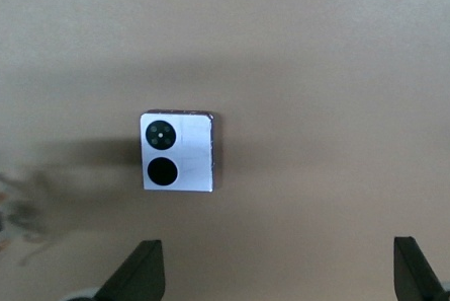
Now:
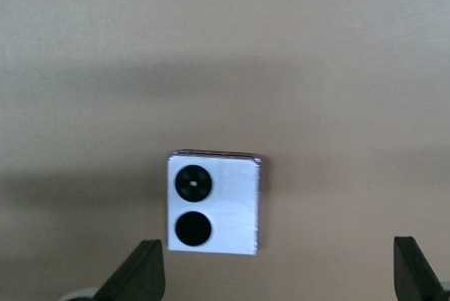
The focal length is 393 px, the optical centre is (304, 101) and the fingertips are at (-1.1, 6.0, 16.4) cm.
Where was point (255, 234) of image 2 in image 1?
[211, 174]
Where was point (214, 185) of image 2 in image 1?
[177, 136]
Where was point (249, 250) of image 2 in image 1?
[207, 188]
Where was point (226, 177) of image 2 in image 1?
[185, 130]
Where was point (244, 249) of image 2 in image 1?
[202, 187]
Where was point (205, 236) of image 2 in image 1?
[172, 177]
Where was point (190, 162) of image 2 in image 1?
[157, 118]
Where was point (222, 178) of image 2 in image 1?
[183, 130]
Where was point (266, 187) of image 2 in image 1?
[221, 138]
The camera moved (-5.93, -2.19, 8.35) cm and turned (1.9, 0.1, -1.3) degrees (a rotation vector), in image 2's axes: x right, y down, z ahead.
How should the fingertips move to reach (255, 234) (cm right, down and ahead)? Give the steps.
In image 1: (211, 174)
Lens distortion: small
Without the rotation = (211, 174) rotated by (-1.9, -0.1, 1.3) degrees = (208, 185)
Parallax in y = 185 − 234 = -49 px
Pixels from centre = 185 − 101 = 84 px
Depth = (focal length × move down − pixels from centre × move ahead) / parallax = (393 × (-2.19) − 84 × 8.35) / (-49) = (-860.67 − 701.4) / (-49) = -1562.07 / (-49) = 31.9 cm
Right of the camera = (x − centre x) × depth / focal length = (255 − 304) × 31.9 / 393 = -4.0 cm
Down from the camera = (y − centre y) × depth / focal length = (234 − 101) × 31.9 / 393 = 10.8 cm
From the fingertips = (right, down, depth) − fingertips = (-4.0, 10.8, 31.9) − (-1.1, 6.0, 16.4) = (-2.9, 4.8, 15.5) cm
Between the fingers? no
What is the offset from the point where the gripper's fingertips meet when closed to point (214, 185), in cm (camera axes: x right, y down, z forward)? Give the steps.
In image 1: (177, 136)
Lens distortion: small
Without the rotation = (177, 136) rotated by (-1.9, -0.1, 1.3) degrees = (175, 146)
Parallax in x = 175 − 214 = -39 px
Pixels from centre = 175 − 304 = -129 px
Depth = (focal length × move right − pixels from centre × move ahead) / parallax = (393 × (-5.93) − (-129) × 8.35) / (-39) = (-2330.49 − (-1077.15)) / (-39) = -1253.34 / (-39) = 32.1 cm
Right of the camera = (x − centre x) × depth / focal length = (214 − 304) × 32.1 / 393 = -7.4 cm
Down from the camera = (y − centre y) × depth / focal length = (185 − 101) × 32.1 / 393 = 6.9 cm
From the fingertips = (right, down, depth) − fingertips = (-7.4, 6.9, 32.1) − (-1.1, 6.0, 16.4) = (-6.3, 0.9, 15.7) cm
Between the fingers? no
